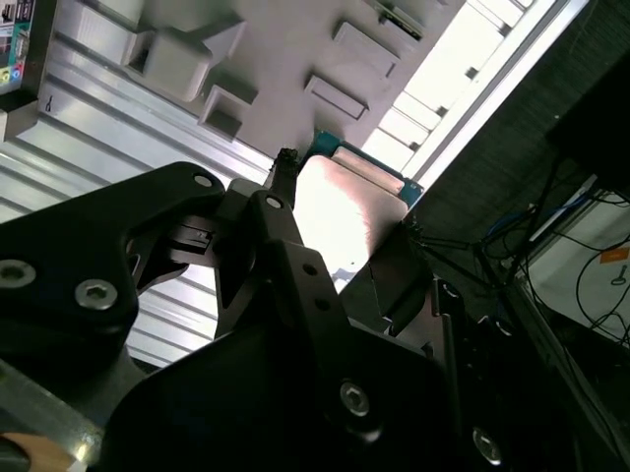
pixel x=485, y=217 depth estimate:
139.3cm
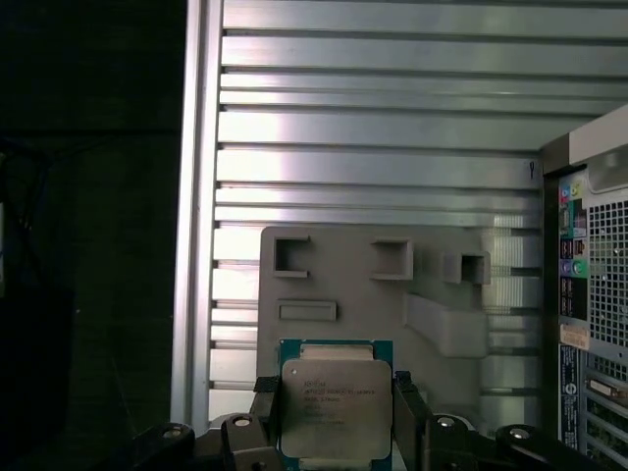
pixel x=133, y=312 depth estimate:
122.5cm
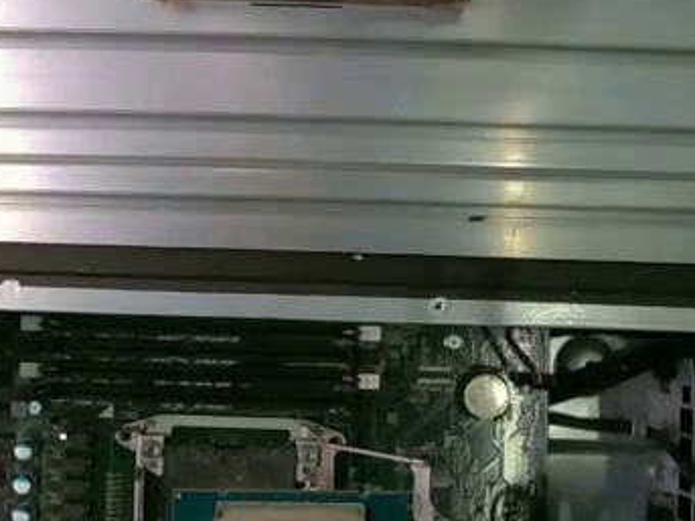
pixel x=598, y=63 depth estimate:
41.6cm
